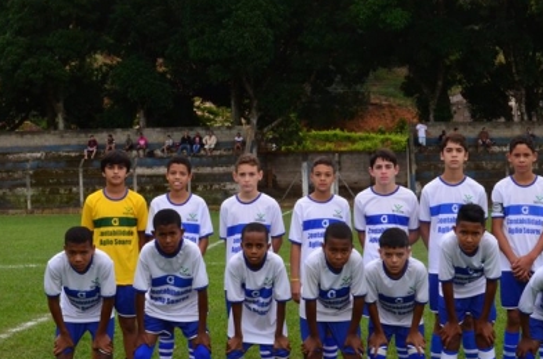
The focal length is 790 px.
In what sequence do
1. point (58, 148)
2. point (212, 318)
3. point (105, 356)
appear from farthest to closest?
point (58, 148), point (212, 318), point (105, 356)

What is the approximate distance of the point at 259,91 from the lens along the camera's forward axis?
114 ft

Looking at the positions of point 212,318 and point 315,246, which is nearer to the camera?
point 315,246

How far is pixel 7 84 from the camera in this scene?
34.7 m

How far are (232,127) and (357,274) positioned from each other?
29167 millimetres

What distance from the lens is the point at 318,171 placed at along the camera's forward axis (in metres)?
5.95

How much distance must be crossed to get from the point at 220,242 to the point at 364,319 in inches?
373

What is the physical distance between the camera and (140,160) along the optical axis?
3017 centimetres

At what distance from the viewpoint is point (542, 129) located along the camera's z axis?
32.5m

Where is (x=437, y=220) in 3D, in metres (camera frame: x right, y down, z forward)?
(1.28, 0.31, 6.04)

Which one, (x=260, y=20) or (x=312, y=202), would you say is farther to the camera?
(x=260, y=20)

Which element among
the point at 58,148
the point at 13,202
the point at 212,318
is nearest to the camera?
the point at 212,318

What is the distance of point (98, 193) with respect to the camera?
21.2 ft

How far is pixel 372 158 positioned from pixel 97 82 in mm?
33481

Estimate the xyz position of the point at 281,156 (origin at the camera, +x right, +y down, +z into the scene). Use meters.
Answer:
(0.43, -0.99, 34.41)

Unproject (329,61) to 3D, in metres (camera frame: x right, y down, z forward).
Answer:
(2.50, -5.08, 33.84)

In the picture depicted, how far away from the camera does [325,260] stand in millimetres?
5300

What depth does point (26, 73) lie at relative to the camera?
33.4 metres

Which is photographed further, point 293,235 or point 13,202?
point 13,202

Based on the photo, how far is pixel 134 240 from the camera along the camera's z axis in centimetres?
641

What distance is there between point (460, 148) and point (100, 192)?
9.54 ft

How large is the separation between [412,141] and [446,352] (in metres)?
25.9

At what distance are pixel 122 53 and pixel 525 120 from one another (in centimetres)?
1795
